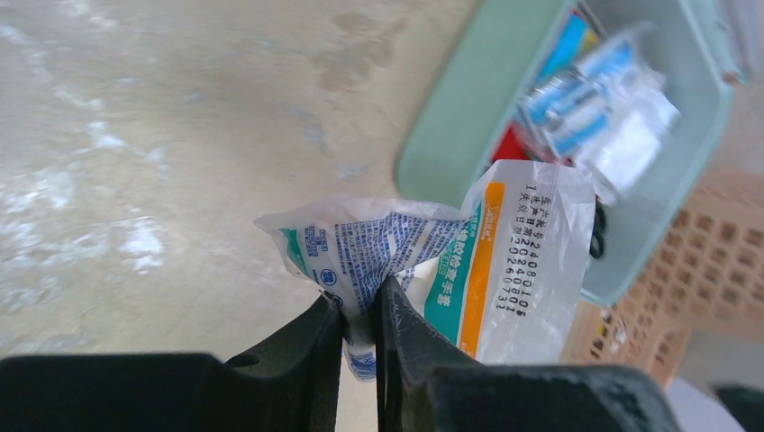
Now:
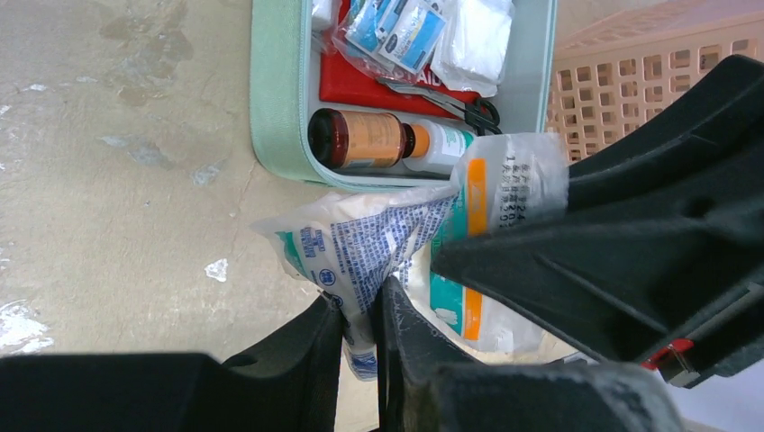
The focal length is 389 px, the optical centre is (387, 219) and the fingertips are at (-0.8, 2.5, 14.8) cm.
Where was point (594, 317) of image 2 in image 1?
out of view
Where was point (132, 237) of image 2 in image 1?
[266, 200]
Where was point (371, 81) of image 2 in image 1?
[518, 148]
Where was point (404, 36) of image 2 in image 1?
[569, 124]
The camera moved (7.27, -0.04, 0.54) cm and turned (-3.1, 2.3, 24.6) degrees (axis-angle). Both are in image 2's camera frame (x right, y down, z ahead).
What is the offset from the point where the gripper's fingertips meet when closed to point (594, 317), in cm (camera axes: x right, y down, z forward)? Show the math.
In image 1: out of view, so can't triangulate
Estimated depth ≈ 14.2 cm
Right of the camera = (x - centre x) · depth / focal length = (594 - 387) · 14.2 / 389 = 7.6 cm
Down from the camera = (y - centre y) · depth / focal length = (317 - 219) · 14.2 / 389 = 3.6 cm
Offset = (right, down, depth) - fingertips = (7.6, 3.6, 14.2) - (-0.8, 2.5, 14.8) = (8.4, 1.1, -0.6) cm
Between the fingers? no
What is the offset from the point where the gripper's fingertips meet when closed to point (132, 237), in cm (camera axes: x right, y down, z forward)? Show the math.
In image 1: (266, 200)
Lens distortion: small
With the camera's turn undone = (266, 200) rotated by (3.1, -2.3, -24.6) degrees = (248, 235)
Shift in x = 248 - 132 = 116 px
Pixels from centre = 248 - 387 = -139 px
Depth = (focal length · move right - pixels from centre · move ahead) / shift = (389 · 7.27 - (-139) · 0.54) / 116 = (2828.03 - (-75.06)) / 116 = 2903.09 / 116 = 25.0 cm
Right of the camera ≈ -16.6 cm
Down from the camera ≈ 1.1 cm
Offset = (right, down, depth) - fingertips = (-16.6, 1.1, 25.0) - (-0.8, 2.5, 14.8) = (-15.8, -1.4, 10.2) cm
Between the fingers? no
